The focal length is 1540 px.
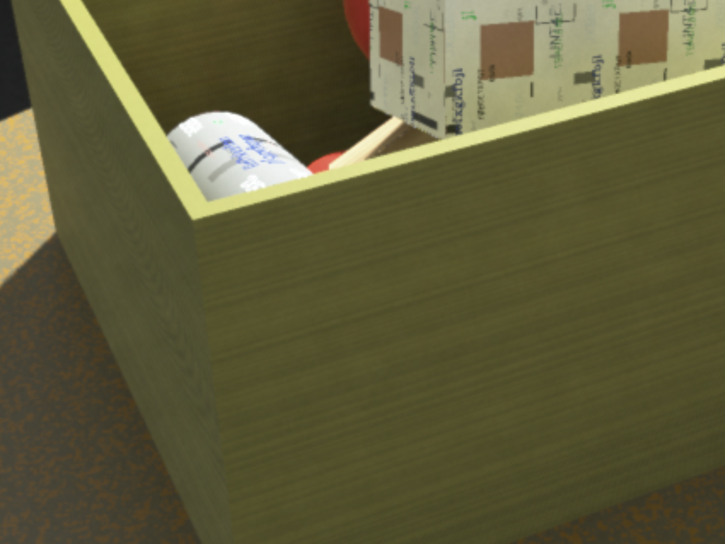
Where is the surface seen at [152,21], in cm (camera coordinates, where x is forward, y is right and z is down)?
(66.4, -9.0, -10.8)

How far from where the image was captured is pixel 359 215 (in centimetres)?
43.7

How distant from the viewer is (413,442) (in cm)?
49.7

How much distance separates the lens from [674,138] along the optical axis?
47.0cm

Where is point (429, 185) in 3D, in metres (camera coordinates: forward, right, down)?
(0.441, 0.019, -0.025)

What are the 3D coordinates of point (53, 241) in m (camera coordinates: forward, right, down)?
(0.704, -0.141, -0.014)

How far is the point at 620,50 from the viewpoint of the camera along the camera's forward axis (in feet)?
1.711

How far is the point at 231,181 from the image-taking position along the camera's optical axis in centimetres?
55.1

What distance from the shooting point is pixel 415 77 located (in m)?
0.520

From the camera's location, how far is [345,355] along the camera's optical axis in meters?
0.464

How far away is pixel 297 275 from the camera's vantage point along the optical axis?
44.0 centimetres

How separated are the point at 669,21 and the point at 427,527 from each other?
0.192m

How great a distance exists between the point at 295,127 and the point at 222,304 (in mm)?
299

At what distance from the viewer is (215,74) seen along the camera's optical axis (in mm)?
691
